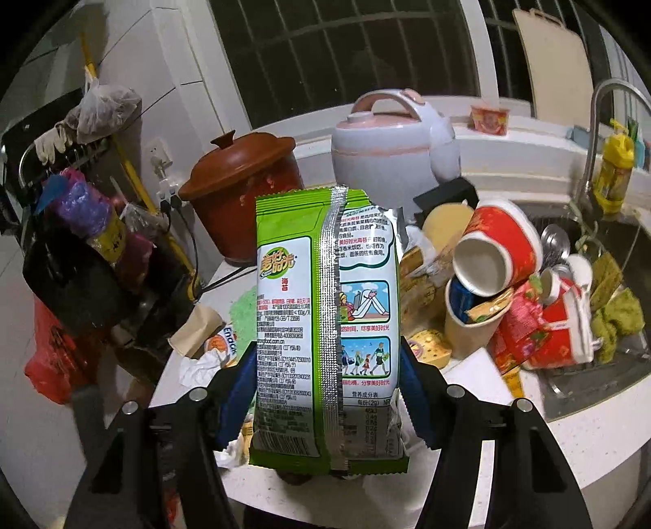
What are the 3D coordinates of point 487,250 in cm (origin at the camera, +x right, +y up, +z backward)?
(11.7, 2.3, -15.6)

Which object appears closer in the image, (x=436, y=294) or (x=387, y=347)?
(x=387, y=347)

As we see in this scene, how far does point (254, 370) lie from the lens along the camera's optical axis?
9.6cm

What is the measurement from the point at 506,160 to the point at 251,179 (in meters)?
0.524

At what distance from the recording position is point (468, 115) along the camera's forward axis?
16.92 inches

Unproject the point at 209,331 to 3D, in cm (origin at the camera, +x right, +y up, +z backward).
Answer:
(-16.5, -7.0, -31.7)

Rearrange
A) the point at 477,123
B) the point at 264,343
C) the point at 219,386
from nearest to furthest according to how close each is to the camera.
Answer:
the point at 219,386 → the point at 264,343 → the point at 477,123

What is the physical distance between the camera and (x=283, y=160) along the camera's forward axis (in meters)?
0.367

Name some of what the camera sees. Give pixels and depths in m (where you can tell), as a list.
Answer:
- sink [602, 387]
- red clay pot [240, 191]: 0.341 m

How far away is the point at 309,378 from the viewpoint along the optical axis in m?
0.092

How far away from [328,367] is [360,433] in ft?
0.103

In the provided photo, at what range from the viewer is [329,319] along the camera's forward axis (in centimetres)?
9.4

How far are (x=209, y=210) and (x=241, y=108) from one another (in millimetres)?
361

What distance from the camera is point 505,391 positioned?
15.6 cm

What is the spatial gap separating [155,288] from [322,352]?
0.830m

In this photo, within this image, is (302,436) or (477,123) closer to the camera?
(302,436)

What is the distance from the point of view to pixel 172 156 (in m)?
0.510

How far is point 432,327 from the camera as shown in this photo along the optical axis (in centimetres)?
24.9
